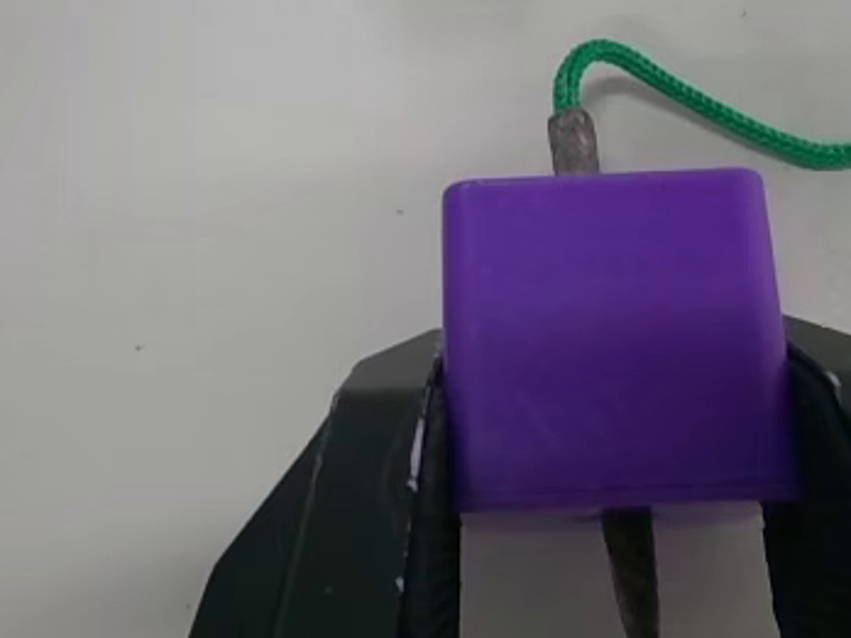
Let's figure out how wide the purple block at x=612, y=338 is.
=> 2.9 cm
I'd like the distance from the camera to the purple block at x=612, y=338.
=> 8.1 cm
